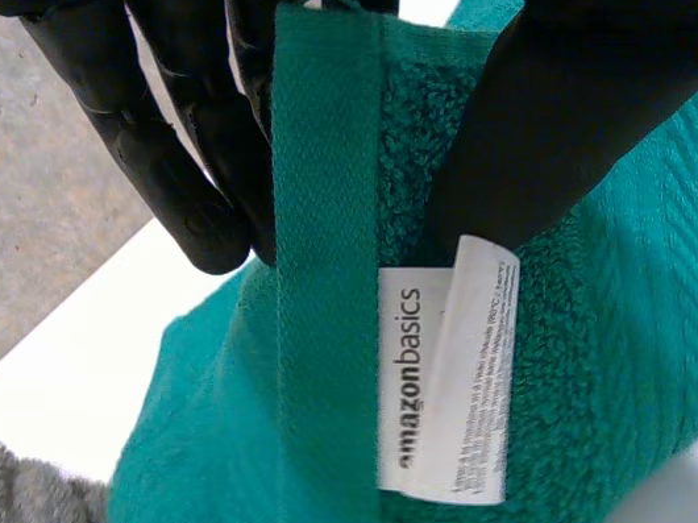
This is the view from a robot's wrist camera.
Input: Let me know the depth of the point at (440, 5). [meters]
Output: Approximately 0.489 m.
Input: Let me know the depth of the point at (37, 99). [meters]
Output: Approximately 0.475 m.
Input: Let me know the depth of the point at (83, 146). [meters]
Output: Approximately 0.502 m.
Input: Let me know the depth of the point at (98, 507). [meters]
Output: Approximately 0.191 m.
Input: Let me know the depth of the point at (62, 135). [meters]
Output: Approximately 0.491 m.
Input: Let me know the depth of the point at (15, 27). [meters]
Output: Approximately 0.453 m.
